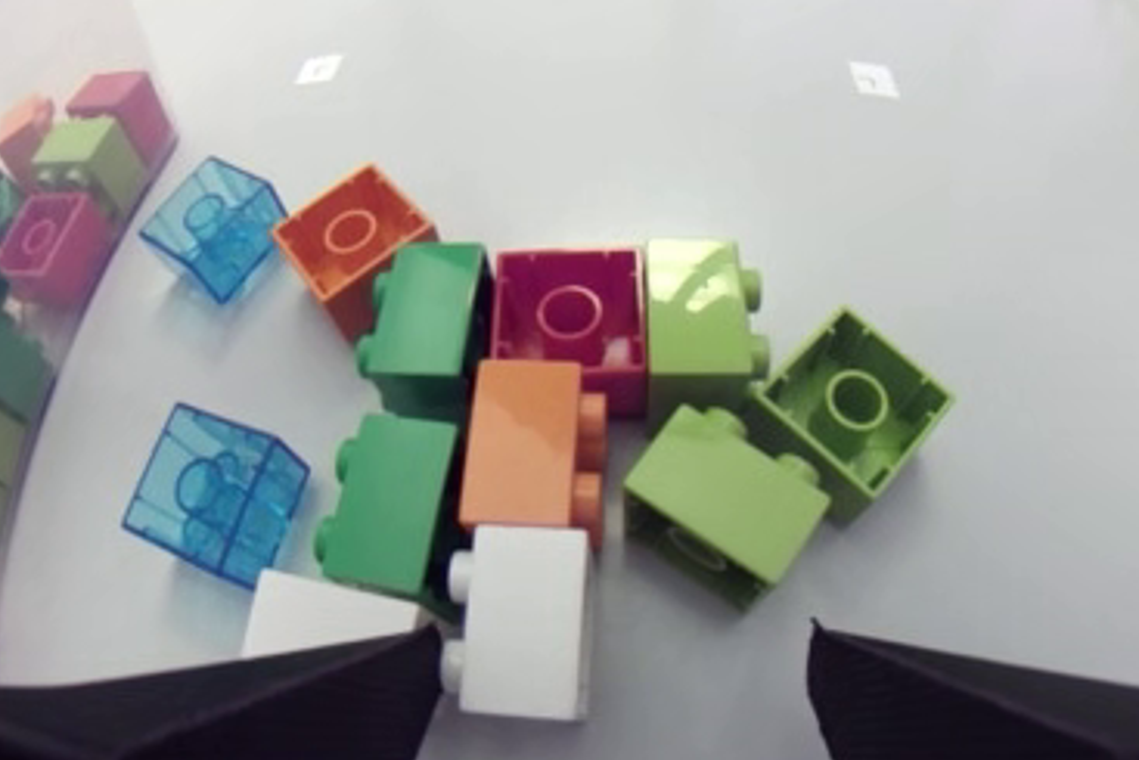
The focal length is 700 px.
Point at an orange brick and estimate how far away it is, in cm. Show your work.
Pixel: (532, 485)
Edge pixels: (469, 444), (604, 457)
Span in pixels = sqrt((604 - 469)^2 + (457 - 444)^2) = 136 px
Actual span: about 2.5 cm
Distance = focal length * actual span / span in pixels = 700 * 2.5 / 136 = 12.9 cm
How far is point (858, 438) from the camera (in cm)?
13.6
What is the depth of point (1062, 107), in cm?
20.6
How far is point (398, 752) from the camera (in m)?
0.095
